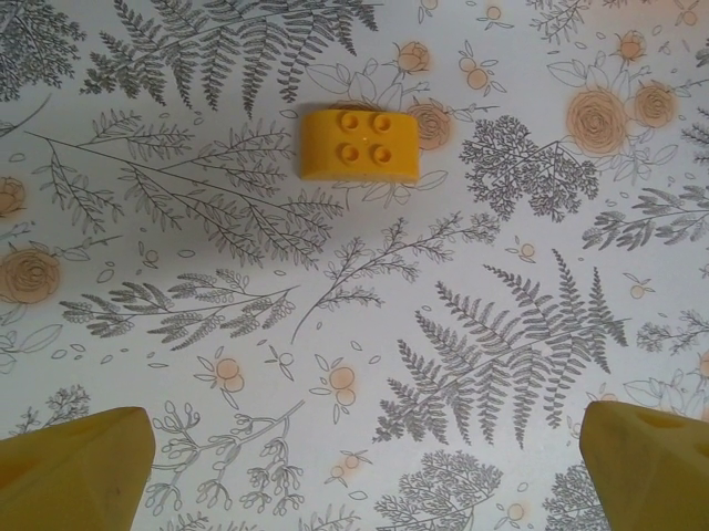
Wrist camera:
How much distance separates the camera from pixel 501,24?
Approx. 0.251 meters.

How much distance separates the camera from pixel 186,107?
Approx. 0.221 meters.

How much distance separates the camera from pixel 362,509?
Approx. 0.222 meters.

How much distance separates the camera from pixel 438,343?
Approx. 0.233 meters.

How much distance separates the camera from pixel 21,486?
Approx. 0.062 meters.

